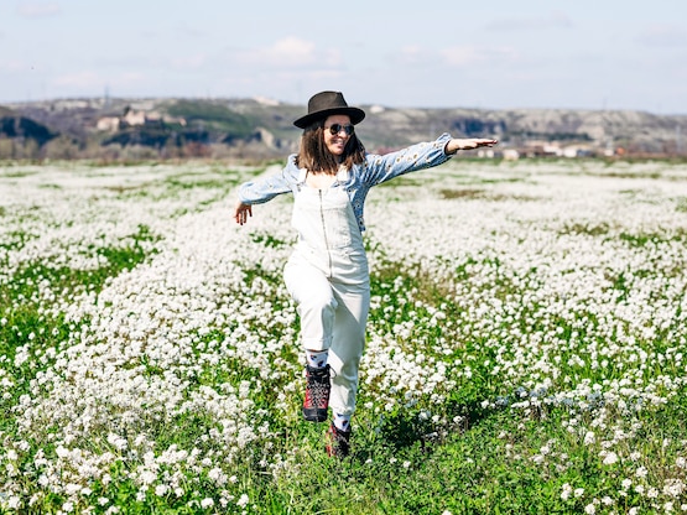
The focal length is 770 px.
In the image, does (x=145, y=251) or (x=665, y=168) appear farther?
(x=665, y=168)

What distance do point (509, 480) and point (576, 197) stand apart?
3033 cm

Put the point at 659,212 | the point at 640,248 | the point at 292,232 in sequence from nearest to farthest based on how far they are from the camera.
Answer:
1. the point at 640,248
2. the point at 292,232
3. the point at 659,212

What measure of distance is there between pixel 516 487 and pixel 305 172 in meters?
2.97

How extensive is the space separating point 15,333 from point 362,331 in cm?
616

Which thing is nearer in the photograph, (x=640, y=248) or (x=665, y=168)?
(x=640, y=248)

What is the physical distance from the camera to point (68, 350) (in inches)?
340

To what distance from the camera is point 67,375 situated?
26.0ft

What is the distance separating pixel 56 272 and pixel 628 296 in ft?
34.5

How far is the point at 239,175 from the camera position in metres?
58.5

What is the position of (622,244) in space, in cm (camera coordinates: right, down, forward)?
(674, -31, 1863)

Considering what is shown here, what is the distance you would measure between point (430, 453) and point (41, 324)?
21.8 feet

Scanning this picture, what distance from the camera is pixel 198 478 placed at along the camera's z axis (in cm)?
573

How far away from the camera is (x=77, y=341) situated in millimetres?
9904

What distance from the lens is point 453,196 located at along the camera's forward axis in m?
36.2

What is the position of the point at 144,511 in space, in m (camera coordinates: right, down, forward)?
(-1.38, 1.76, 5.33)

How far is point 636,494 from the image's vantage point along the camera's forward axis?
5566mm

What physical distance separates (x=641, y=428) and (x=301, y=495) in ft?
10.1

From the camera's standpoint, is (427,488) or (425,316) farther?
(425,316)

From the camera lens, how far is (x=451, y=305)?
12025mm

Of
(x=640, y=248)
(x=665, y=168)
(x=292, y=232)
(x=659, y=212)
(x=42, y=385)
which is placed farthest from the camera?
(x=665, y=168)

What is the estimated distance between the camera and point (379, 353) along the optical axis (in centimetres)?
933

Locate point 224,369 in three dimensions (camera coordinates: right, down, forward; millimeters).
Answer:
(-1297, 1223, 8419)
